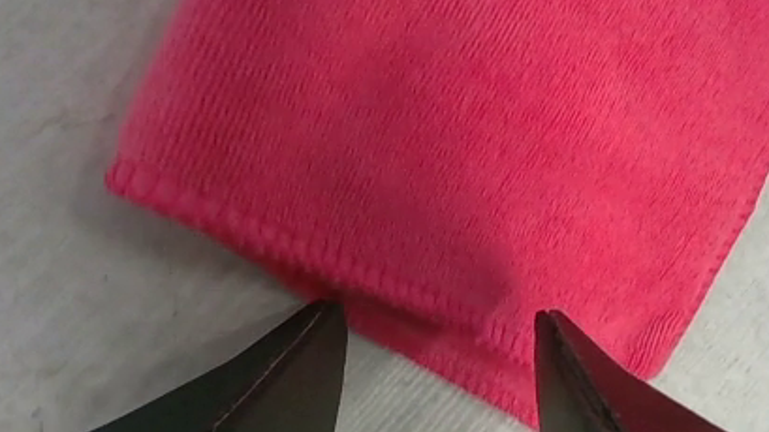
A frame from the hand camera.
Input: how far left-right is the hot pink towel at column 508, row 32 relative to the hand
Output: right 1.4 centimeters
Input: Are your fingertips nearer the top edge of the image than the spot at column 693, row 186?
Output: no
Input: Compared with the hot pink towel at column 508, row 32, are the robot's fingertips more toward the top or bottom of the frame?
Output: bottom
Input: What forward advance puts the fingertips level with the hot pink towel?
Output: 4.4 centimeters
